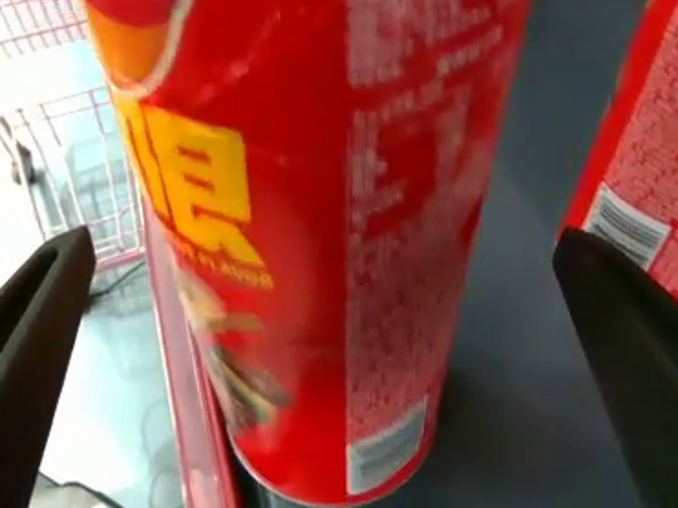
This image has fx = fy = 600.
Q: distance camera pixel (602, 52)
a. 60.4 centimetres
b. 18.3 centimetres
c. 33.3 centimetres
A: c. 33.3 centimetres
Q: distance camera pixel (322, 381)
a. 12.3 centimetres
b. 22.0 centimetres
c. 39.4 centimetres
d. 6.8 centimetres
A: a. 12.3 centimetres
Q: distance camera pixel (139, 437)
a. 168.6 centimetres
b. 114.8 centimetres
c. 363.2 centimetres
d. 247.4 centimetres
A: b. 114.8 centimetres
Q: distance camera pixel (550, 114)
a. 29.7 centimetres
b. 16.6 centimetres
A: a. 29.7 centimetres
Q: distance camera pixel (538, 463)
a. 8.9 centimetres
b. 38.3 centimetres
c. 18.5 centimetres
A: c. 18.5 centimetres
Q: distance camera pixel (70, 298)
a. 5.0 centimetres
b. 23.0 centimetres
c. 2.4 centimetres
d. 10.8 centimetres
A: d. 10.8 centimetres
Q: Can you tell if pixel (631, 119) is more than 40 centimetres away from the camera?
a. No
b. Yes
A: a. No
Q: what is distance between pixel (322, 381) and pixel (550, 114)
a. 12.0 centimetres
b. 22.2 centimetres
A: b. 22.2 centimetres
